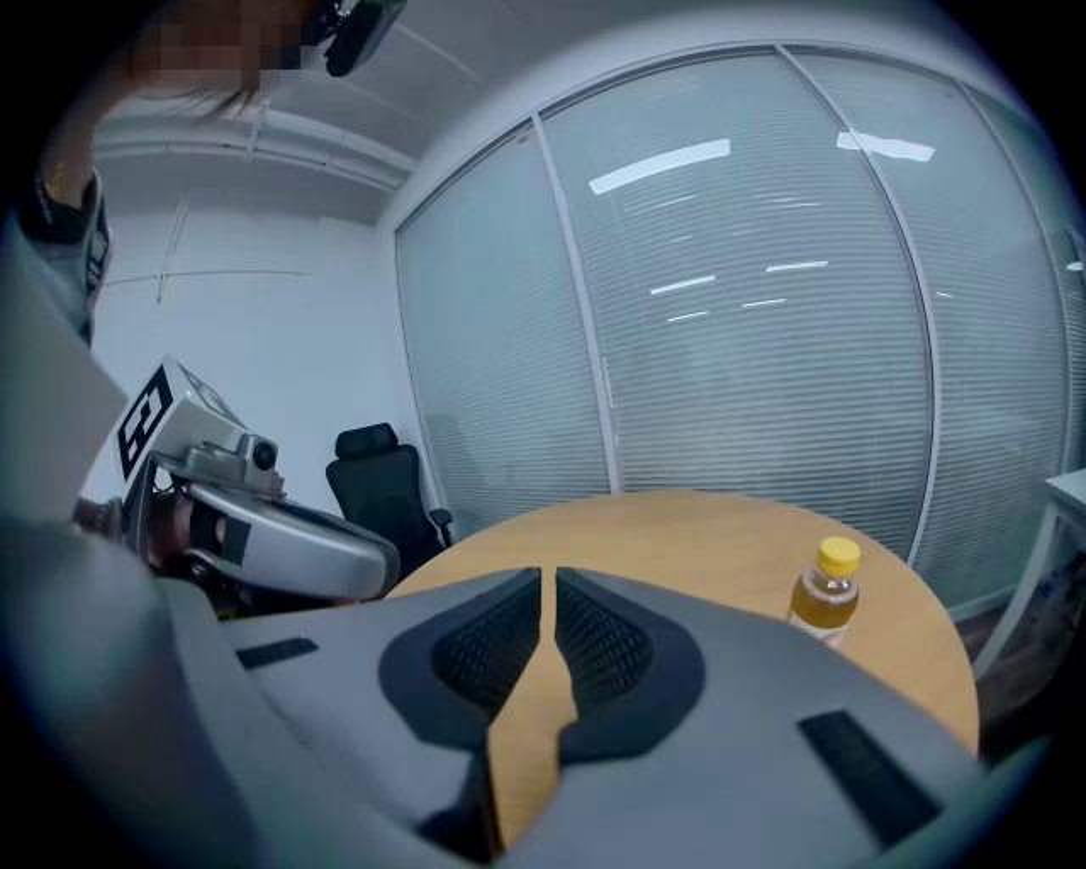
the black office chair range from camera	48.0 inches.
